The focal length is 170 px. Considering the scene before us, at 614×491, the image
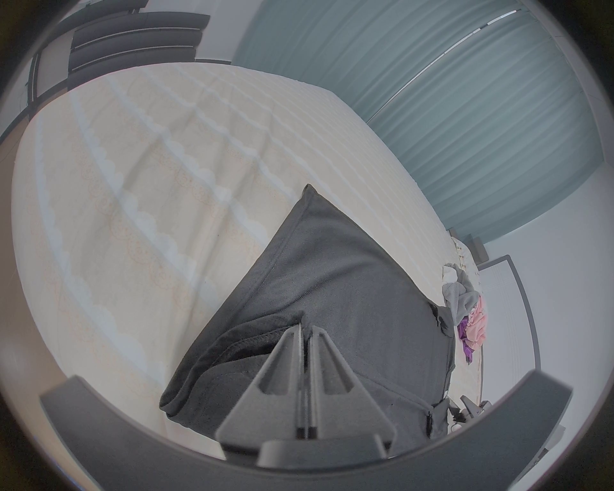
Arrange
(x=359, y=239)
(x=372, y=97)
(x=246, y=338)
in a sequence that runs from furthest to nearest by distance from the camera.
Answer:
(x=372, y=97) → (x=359, y=239) → (x=246, y=338)

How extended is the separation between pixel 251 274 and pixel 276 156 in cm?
18.3

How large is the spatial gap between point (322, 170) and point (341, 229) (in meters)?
0.127

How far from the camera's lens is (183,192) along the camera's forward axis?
0.435 ft

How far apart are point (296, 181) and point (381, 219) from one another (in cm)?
21.9

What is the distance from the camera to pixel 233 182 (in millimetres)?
168

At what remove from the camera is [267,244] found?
0.166 metres

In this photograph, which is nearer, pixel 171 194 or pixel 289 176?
pixel 171 194

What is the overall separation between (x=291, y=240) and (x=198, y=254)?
3.68 inches

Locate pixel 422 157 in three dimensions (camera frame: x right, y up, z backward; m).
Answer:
(0.982, 0.748, -1.126)

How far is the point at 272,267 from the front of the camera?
154 millimetres

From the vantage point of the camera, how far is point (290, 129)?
0.292 metres

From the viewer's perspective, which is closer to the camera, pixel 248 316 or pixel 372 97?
pixel 248 316

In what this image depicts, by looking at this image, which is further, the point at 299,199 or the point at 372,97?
the point at 372,97

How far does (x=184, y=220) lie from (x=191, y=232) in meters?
0.014

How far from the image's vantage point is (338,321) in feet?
0.538

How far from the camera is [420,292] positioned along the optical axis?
0.323 metres

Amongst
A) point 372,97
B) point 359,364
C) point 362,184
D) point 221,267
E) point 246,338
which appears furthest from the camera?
point 372,97

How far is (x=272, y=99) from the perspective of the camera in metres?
0.321

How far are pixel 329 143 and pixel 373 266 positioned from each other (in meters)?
0.312

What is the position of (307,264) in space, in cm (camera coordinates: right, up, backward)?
(0.1, -2.0, -17.3)

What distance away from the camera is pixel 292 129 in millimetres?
294

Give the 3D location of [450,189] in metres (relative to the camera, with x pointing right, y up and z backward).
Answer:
(1.309, 0.511, -1.162)
